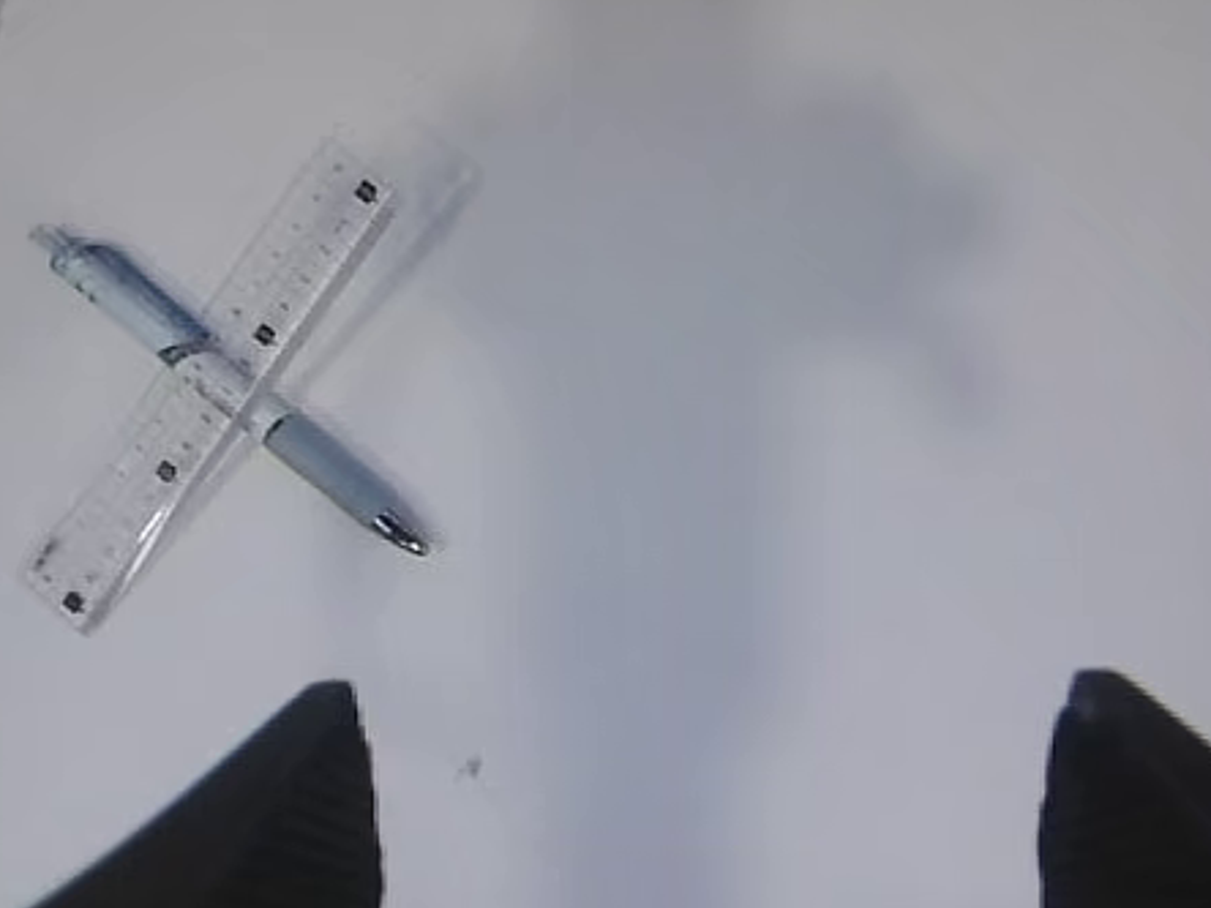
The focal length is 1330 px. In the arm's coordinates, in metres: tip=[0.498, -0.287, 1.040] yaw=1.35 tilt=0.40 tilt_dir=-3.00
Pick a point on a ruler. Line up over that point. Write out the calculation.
Ruler: at (334, 211)
Spot straight below the gripper: (815, 480)
Error right in the image ≈ -0.131 m
Error up in the image ≈ 0.073 m
Image right, in the arm's axes = (cos(yaw), sin(yaw)) = (cos(1.35), sin(1.35)) = (0.219, 0.976)
Image up, in the arm's axes = (-sin(yaw), cos(yaw)) = (-0.976, 0.219)
Move = error right × image right + error up × image up = -0.131 × (0.219, 0.976) + 0.073 × (-0.976, 0.219) = (-0.100, -0.112) m
New position = tip + move = (0.498, -0.287) + (-0.100, -0.112) = (0.398, -0.399) m
Length of the move = √((-0.100)² + (-0.112)²) = 0.150 m
Lined up before moving (within 0.02 m)? 0.150 ≥ 0.02, so no
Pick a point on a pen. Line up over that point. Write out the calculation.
Pen: at (102, 274)
Spot straight below the gripper: (815, 480)
Error right in the image ≈ -0.205 m
Error up in the image ≈ 0.058 m
Image right, in the arm's axes = (cos(yaw), sin(yaw)) = (cos(1.35), sin(1.35)) = (0.219, 0.976)
Image up, in the arm's axes = (-sin(yaw), cos(yaw)) = (-0.976, 0.219)
Move = error right × image right + error up × image up = -0.205 × (0.219, 0.976) + 0.058 × (-0.976, 0.219) = (-0.102, -0.187) m
New position = tip + move = (0.498, -0.287) + (-0.102, -0.187) = (0.396, -0.474) m
Length of the move = √((-0.102)² + (-0.187)²) = 0.213 m
Lined up before moving (within 0.02 m)? 0.213 ≥ 0.02, so no
